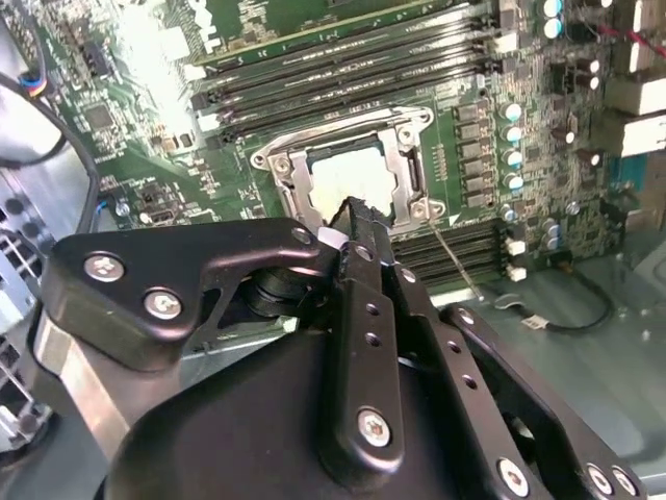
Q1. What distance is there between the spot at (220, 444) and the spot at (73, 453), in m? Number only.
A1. 0.251

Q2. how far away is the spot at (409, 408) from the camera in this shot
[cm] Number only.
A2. 7.8

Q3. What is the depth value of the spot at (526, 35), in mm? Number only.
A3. 205

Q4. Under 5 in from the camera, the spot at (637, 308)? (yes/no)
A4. No.

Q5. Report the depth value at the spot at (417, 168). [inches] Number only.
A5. 9.2

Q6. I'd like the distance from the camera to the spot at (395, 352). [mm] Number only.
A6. 82

